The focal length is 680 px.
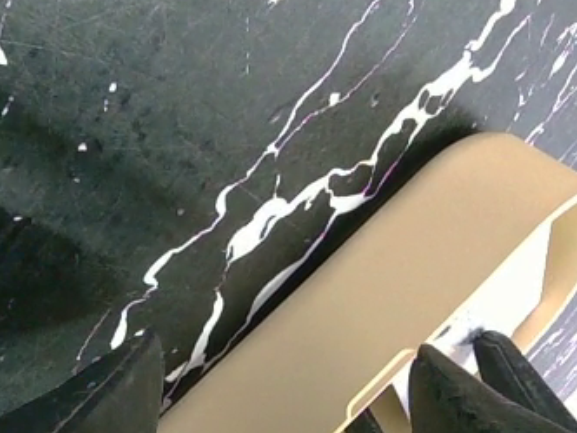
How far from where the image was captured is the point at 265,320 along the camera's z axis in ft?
0.638

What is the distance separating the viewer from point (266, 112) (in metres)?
0.152

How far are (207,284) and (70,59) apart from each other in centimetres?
7.7

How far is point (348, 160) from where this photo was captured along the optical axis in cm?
18.5

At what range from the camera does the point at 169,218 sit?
151mm

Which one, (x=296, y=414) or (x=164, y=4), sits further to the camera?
(x=296, y=414)

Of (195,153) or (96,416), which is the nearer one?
(96,416)

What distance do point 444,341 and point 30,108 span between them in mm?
143

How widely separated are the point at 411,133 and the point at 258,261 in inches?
2.28

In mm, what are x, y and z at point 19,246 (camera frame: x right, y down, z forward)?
(-50, 6, 128)

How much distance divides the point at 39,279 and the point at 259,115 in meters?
0.058

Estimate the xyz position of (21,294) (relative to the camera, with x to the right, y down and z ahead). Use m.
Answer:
(-0.053, 0.016, 0.135)

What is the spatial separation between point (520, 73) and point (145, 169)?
0.138 m

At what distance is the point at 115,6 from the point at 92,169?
3.1 centimetres

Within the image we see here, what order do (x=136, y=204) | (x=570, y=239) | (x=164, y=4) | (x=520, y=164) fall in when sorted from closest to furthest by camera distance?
1. (x=164, y=4)
2. (x=136, y=204)
3. (x=520, y=164)
4. (x=570, y=239)

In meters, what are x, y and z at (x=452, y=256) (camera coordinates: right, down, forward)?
(0.044, 0.011, 0.184)

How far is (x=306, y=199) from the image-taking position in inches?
7.18

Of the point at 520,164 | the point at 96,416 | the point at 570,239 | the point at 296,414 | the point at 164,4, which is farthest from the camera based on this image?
the point at 570,239

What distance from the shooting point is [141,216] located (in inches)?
5.71

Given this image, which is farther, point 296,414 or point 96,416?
point 296,414

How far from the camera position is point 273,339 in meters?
0.187

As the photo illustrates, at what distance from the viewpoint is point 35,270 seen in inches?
5.27

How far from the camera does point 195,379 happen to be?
19.9cm
